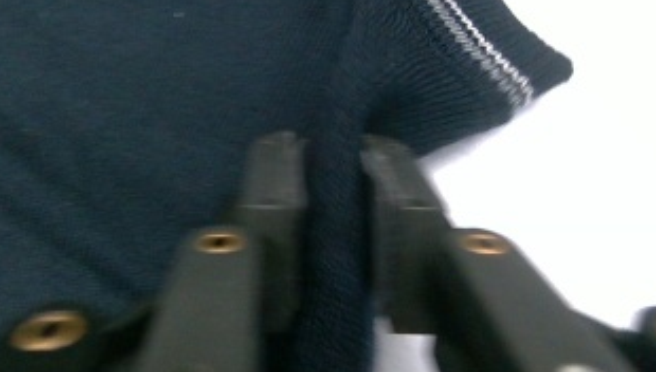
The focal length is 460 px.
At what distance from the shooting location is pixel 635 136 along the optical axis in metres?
0.134

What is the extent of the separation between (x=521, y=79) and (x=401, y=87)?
0.032 m

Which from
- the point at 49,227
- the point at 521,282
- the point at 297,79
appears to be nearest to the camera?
the point at 521,282

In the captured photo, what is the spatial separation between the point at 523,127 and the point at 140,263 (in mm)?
96

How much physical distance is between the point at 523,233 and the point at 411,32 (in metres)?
0.057

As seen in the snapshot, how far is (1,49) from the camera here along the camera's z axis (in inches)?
4.96

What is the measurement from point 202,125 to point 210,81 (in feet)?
0.052

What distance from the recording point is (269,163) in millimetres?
91

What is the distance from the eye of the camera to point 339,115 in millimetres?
106

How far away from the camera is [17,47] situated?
0.416ft

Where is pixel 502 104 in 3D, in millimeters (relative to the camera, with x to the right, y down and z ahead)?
(42, -20, 115)

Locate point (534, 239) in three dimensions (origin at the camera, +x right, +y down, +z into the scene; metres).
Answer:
(0.048, 0.012, 0.112)

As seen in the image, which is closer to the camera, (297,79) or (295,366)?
(295,366)

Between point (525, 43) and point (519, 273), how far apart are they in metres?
0.084

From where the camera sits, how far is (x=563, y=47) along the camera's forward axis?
0.134 metres

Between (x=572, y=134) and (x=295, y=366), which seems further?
(x=572, y=134)

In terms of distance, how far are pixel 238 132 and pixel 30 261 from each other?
55 millimetres

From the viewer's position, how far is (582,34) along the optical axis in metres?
0.147

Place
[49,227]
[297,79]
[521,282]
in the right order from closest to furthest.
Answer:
[521,282]
[49,227]
[297,79]

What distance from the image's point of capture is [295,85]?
0.123m

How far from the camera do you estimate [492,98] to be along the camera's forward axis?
0.114 metres

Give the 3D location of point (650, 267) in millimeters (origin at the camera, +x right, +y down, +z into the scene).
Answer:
(78, 20, 120)

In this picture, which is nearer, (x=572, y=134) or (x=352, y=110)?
(x=352, y=110)
